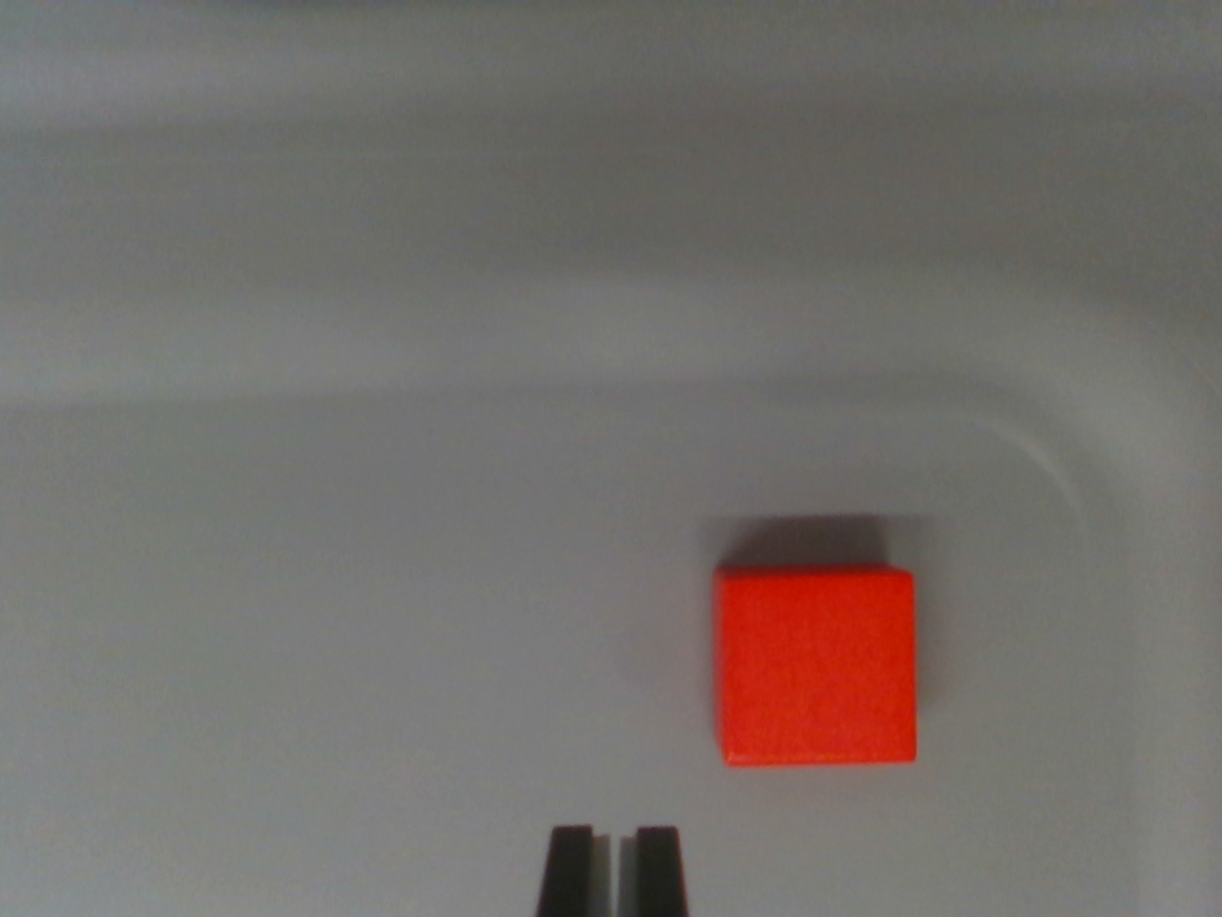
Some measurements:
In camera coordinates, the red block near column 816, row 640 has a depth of 26.9 centimeters.
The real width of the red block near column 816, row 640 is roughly 4.5 centimeters.
